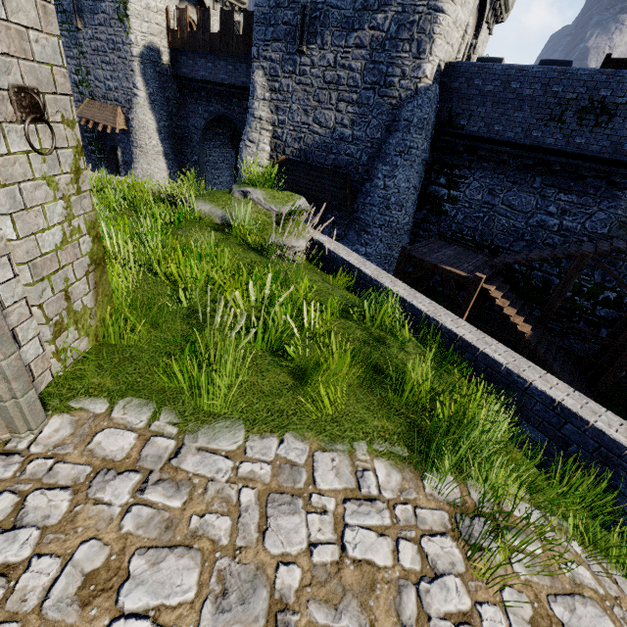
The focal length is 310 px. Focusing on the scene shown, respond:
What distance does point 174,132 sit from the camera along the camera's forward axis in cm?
2530

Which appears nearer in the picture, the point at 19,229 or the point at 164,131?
the point at 19,229

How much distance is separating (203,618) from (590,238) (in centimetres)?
1704

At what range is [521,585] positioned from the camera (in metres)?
2.19

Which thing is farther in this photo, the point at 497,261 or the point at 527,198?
the point at 527,198

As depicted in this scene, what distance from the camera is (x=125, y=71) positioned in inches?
863

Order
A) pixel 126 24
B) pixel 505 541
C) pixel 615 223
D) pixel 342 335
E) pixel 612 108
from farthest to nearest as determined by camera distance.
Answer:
pixel 126 24
pixel 615 223
pixel 612 108
pixel 342 335
pixel 505 541

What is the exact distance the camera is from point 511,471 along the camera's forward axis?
2805 mm

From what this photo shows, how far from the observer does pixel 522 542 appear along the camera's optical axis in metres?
2.29

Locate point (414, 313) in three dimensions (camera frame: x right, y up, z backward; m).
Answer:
(1.85, -0.01, -5.71)

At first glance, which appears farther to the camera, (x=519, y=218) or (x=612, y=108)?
(x=519, y=218)

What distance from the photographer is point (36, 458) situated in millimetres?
2348

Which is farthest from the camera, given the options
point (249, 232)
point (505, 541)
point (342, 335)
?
point (249, 232)

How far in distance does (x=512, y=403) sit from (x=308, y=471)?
11.5 ft

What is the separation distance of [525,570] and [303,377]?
2389mm

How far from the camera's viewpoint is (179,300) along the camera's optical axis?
14.6ft

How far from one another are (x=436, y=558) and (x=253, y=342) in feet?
8.96

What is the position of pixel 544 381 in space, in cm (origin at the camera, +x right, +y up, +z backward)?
(320, -94, -434)

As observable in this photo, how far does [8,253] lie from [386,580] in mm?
3515

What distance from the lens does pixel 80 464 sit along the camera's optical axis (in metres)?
2.36

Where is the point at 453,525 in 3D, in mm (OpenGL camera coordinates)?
(1090, -1656, -2447)

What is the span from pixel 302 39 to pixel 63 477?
1937 centimetres

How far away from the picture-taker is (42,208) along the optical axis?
8.13 feet
